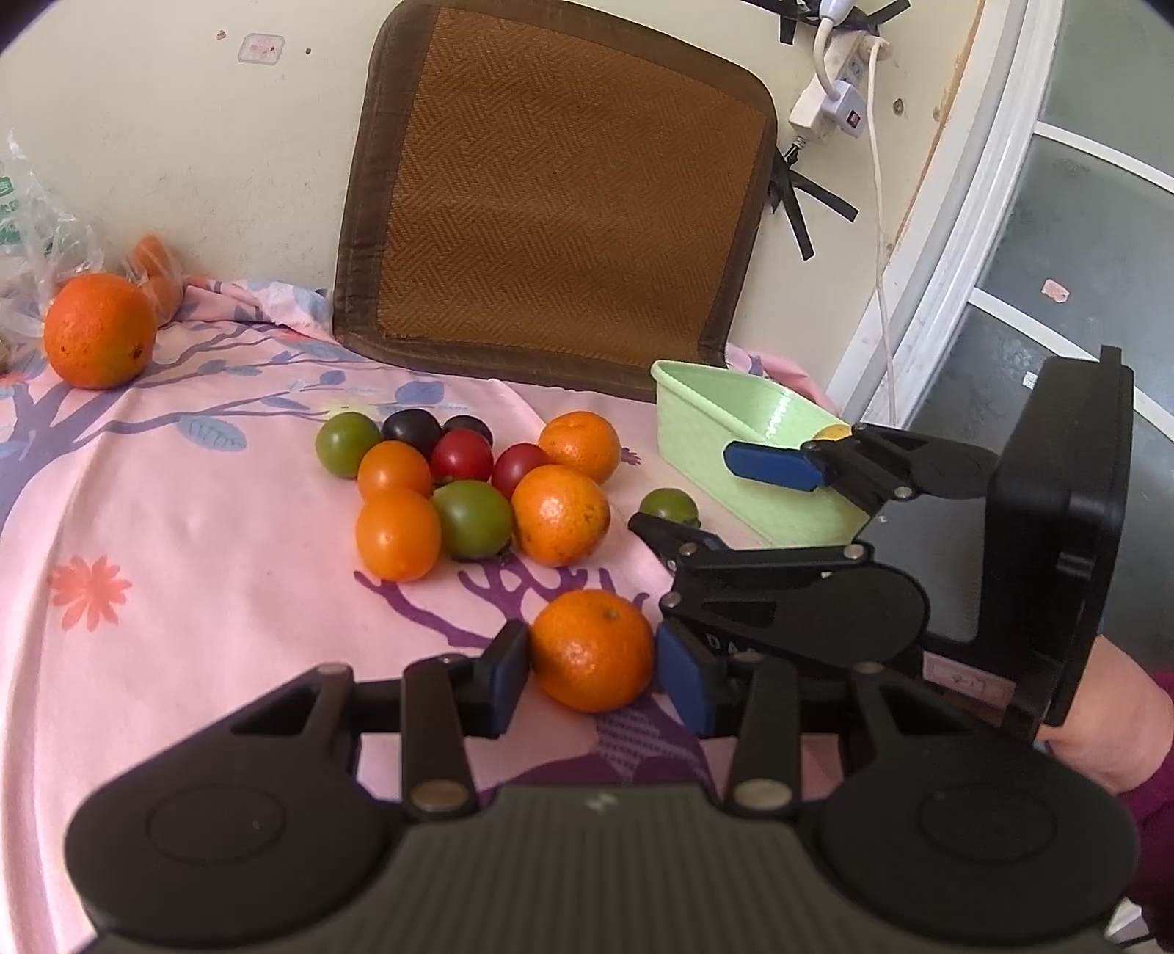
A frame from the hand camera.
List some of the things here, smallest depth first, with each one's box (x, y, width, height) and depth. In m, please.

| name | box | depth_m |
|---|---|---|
| green tomato | [432, 480, 81, 81] | 0.190 |
| green tomato | [315, 412, 67, 67] | 0.202 |
| red tomato | [430, 429, 64, 54] | 0.221 |
| red tomato | [492, 443, 60, 57] | 0.227 |
| green tomato | [639, 488, 61, 39] | 0.246 |
| light green plastic basket | [652, 360, 215, 187] | 0.299 |
| brown woven chair | [335, 0, 441, 399] | 0.397 |
| white power strip | [789, 30, 79, 112] | 0.411 |

